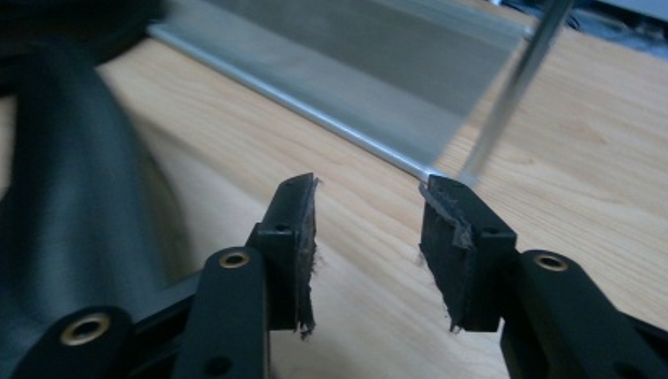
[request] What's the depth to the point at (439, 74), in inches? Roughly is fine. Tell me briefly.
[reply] 13 inches or so.
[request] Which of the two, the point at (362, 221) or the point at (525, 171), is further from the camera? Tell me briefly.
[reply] the point at (525, 171)
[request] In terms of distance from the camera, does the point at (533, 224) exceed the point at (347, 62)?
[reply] no
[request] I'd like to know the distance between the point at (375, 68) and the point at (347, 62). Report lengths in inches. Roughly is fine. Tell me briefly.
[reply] About 1 inch.
